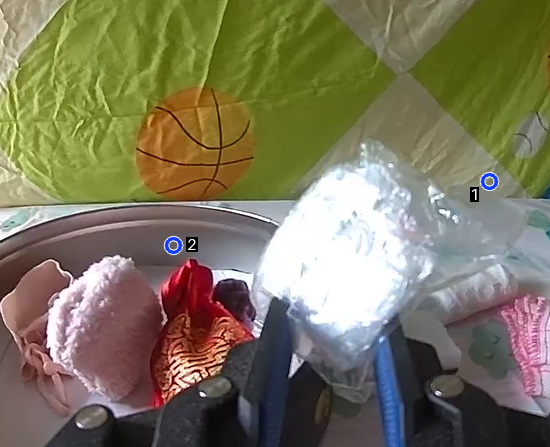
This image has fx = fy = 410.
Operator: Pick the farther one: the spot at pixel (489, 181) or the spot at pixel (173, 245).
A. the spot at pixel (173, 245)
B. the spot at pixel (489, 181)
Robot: B.
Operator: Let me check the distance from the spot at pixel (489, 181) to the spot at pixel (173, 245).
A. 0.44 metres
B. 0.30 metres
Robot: A.
